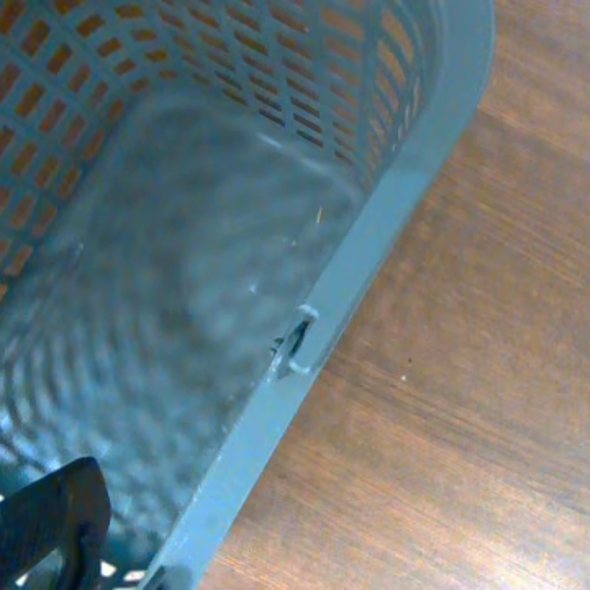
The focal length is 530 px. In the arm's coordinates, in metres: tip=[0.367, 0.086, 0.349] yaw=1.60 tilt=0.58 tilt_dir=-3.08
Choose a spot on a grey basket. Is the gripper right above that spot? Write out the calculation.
Grey basket: at (145, 166)
Spot straight below the gripper: (379, 390)
Error right in the image: about -0.203 m
Error up in the image: about 0.187 m
Image right, in the arm's axes = (cos(yaw), sin(yaw)) = (cos(1.60), sin(1.60)) = (-0.029, 1.000)
Image up, in the arm's axes = (-sin(yaw), cos(yaw)) = (-1.000, -0.029)
Move = error right * image right + error up * image up = -0.203 * (-0.029, 1.000) + 0.187 * (-1.000, -0.029) = (-0.181, -0.208) m
New position = tip + move = (0.367, 0.086) + (-0.181, -0.208) = (0.186, -0.122) m
Length of the move = sqrt((-0.181)^2 + (-0.208)^2) = 0.276 m
Lined up (within 0.02 m)? 0.276 >= 0.02, so no
